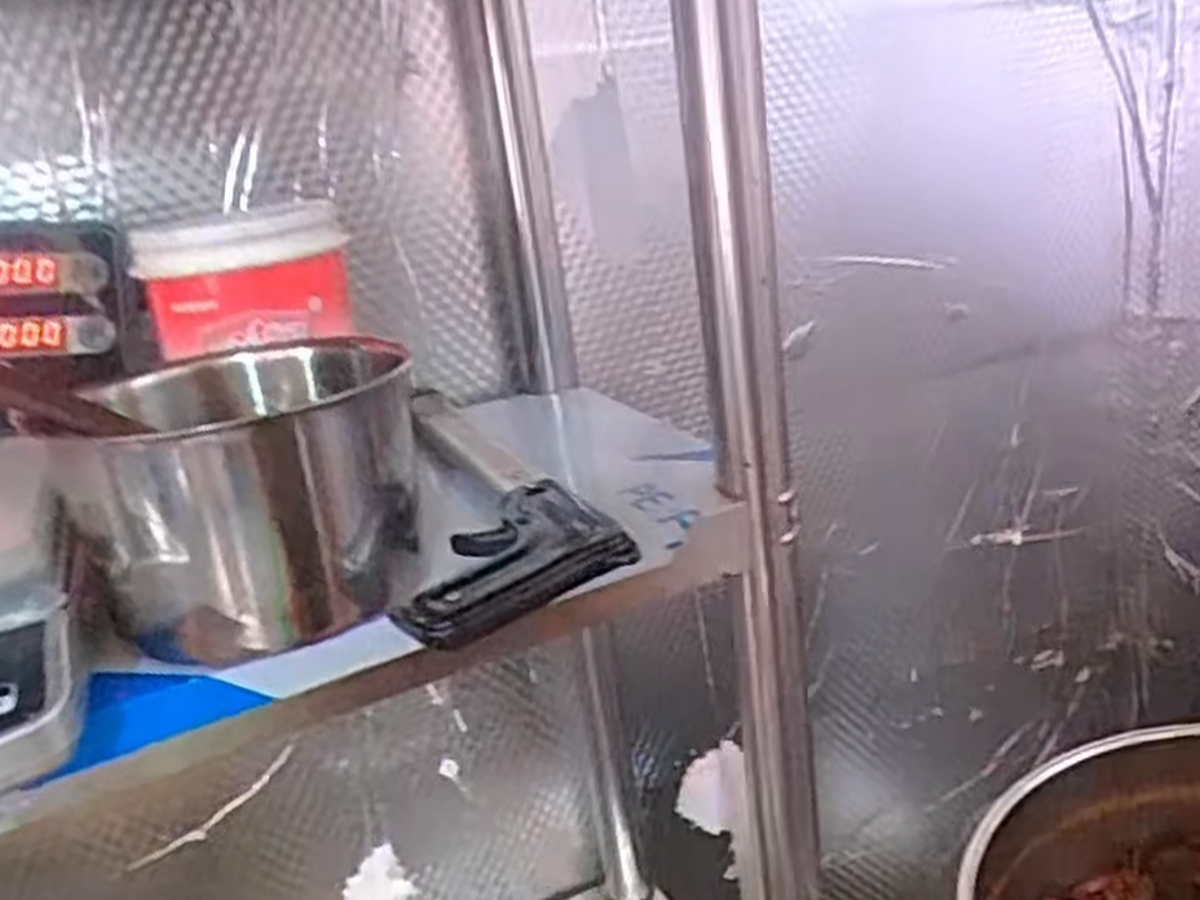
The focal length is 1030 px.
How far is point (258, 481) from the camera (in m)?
0.415
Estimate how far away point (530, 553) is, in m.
0.436
